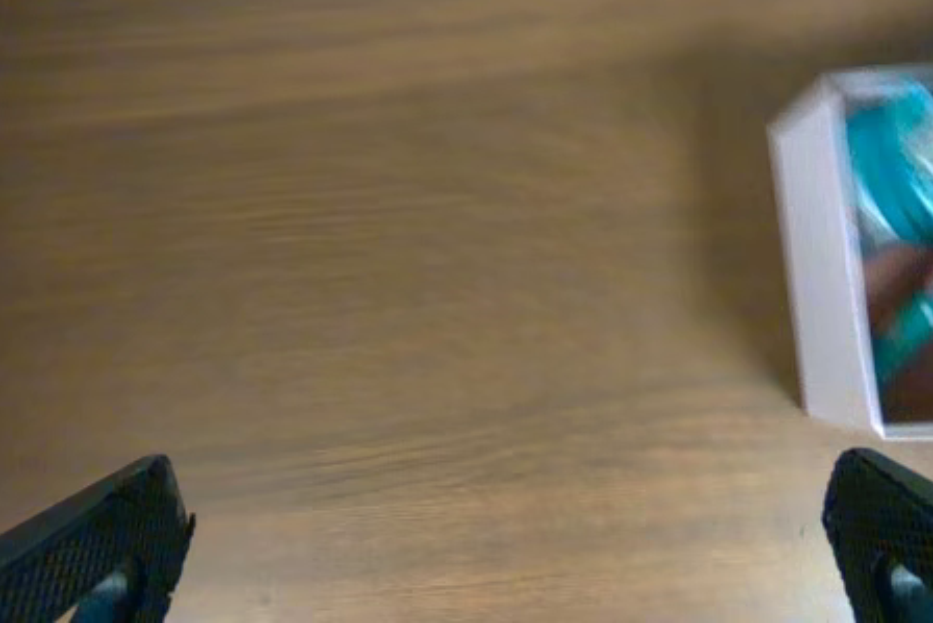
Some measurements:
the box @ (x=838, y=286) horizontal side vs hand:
Right.
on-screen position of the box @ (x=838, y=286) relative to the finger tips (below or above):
Above.
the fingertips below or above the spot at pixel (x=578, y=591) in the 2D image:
Above.
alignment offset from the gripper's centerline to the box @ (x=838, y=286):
Right: 17.9 cm, down: 11.0 cm.
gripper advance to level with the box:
25.5 cm.
